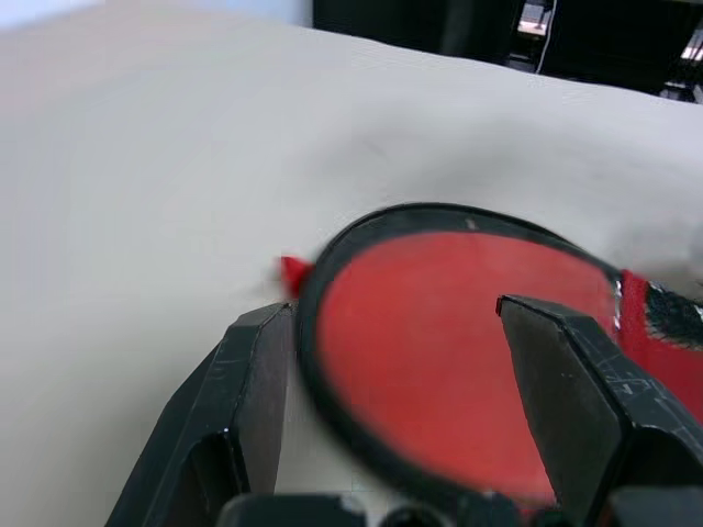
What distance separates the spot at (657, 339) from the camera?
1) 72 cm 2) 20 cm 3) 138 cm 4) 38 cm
2
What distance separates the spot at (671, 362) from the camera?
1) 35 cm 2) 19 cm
2
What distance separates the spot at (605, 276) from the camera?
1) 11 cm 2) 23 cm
2
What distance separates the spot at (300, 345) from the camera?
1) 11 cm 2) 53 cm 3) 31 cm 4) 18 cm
4
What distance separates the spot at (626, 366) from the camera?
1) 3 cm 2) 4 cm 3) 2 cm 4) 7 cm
4
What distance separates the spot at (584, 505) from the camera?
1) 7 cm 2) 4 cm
1
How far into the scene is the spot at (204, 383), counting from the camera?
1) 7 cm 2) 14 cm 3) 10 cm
1
